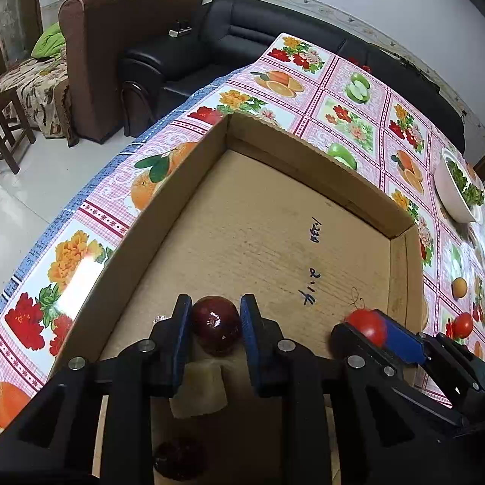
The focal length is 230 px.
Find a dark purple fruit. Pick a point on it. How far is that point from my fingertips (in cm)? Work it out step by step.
Where the fingertips would meet: at (215, 302), depth ≈ 13.1 cm
Dark purple fruit: at (213, 316), depth ≈ 10.7 cm
Forward = object depth - fingertip depth = 10.7 - 13.1 = -2.4 cm
Right of the fingertips ≈ -0.1 cm
Down from the fingertips ≈ 0.1 cm
Distance = √(forward² + right² + down²) = √((-2.4)² + (-0.1)² + 0.1²) = 2.4 cm
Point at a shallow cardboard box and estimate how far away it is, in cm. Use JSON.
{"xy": [226, 227], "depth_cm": 16.2}
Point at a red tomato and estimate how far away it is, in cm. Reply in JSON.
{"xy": [367, 321], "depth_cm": 11.4}
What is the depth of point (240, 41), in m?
0.949
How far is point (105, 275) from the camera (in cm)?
10.1
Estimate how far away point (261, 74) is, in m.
0.285
